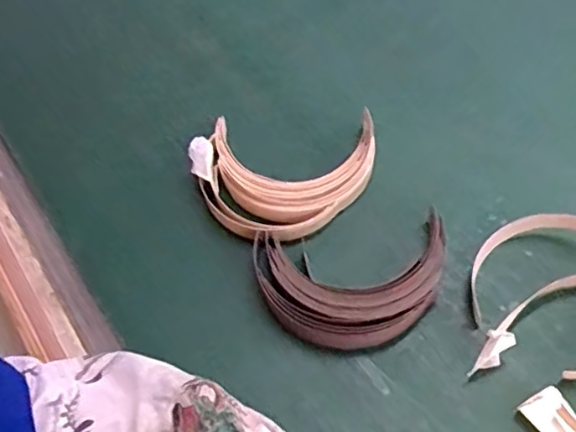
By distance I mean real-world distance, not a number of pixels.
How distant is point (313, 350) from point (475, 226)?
196 millimetres

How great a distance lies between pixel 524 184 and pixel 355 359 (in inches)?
9.86

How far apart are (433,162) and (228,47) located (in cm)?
28.0

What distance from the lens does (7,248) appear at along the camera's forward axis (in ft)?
1.872

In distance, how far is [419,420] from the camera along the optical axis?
46.8 cm

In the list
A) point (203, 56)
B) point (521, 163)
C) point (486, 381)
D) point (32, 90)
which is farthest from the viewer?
point (32, 90)

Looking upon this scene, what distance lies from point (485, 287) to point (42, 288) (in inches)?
15.51

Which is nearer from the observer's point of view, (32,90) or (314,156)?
(314,156)

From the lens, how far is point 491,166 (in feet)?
2.015

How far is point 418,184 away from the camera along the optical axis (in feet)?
1.993

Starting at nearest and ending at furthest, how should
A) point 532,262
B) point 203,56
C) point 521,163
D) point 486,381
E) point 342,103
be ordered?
point 486,381 < point 532,262 < point 521,163 < point 342,103 < point 203,56

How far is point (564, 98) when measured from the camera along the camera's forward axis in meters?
0.644

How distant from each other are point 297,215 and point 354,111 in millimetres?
169

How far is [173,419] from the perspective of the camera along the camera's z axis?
0.332m

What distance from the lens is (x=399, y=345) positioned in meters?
0.503

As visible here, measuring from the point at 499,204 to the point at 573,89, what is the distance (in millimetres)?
180

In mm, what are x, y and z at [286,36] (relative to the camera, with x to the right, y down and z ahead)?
(-1, -214, 730)

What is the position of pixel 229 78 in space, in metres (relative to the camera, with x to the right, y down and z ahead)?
(-0.066, -0.157, 0.701)

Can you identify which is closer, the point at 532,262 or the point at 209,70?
the point at 532,262

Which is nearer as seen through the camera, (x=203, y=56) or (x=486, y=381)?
(x=486, y=381)

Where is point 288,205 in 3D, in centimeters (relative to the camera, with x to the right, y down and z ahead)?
(0.2, -1.0, 56.9)

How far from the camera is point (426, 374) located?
488mm

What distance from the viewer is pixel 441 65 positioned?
0.690m
